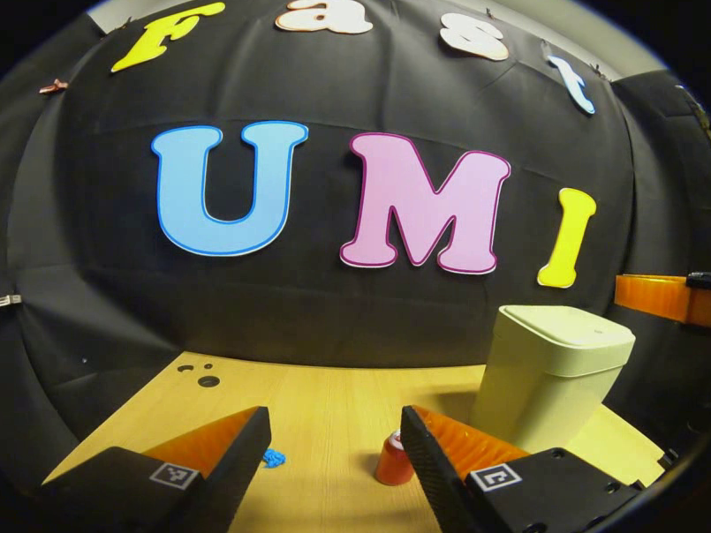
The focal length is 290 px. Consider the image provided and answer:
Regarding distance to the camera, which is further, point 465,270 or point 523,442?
point 465,270

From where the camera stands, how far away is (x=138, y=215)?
0.488m

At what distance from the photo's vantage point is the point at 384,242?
57.4cm

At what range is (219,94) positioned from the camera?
1.494 feet

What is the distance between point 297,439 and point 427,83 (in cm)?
85.4

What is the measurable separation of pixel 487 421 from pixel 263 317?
1.725 ft

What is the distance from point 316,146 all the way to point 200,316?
19.88 inches

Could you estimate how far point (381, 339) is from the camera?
2.098 ft

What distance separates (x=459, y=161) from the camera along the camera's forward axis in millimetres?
531

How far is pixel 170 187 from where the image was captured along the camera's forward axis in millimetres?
486

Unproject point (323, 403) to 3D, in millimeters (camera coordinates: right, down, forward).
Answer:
(-64, 330, 532)

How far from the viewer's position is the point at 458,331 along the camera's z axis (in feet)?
2.142

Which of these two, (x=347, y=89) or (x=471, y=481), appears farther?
(x=347, y=89)

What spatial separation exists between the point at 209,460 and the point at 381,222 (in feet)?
1.758

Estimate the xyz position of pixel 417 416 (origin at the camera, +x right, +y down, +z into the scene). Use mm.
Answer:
(34, 89, 128)

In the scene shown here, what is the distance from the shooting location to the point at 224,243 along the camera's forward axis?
53.4cm

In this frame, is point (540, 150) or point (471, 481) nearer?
point (471, 481)

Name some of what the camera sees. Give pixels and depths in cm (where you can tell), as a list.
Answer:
- red pop can (393, 463): 29.7 cm
- small blue crumpled paper (274, 458): 34.0 cm
- cream desktop bin (540, 383): 28.1 cm
- table (321, 524)
